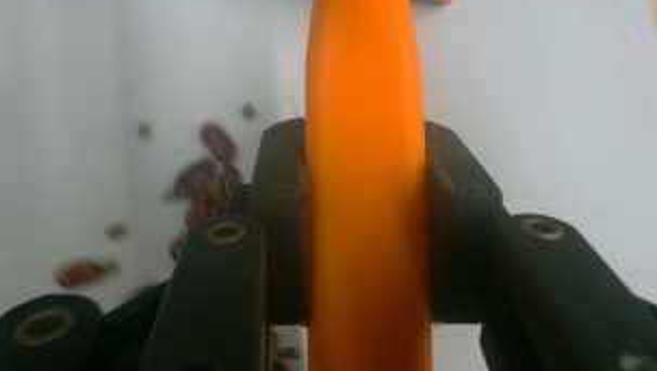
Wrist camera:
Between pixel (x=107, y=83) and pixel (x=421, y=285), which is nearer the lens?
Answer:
Pixel (x=421, y=285) sits closer.
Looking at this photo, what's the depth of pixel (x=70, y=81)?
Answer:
The camera is 6.4 in from pixel (x=70, y=81).
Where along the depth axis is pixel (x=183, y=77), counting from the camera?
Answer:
Depth: 7.1 in.
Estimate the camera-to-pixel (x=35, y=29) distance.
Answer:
I'd estimate 6.3 in.
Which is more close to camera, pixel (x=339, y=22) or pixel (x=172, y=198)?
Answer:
Pixel (x=339, y=22) is nearer the lens.
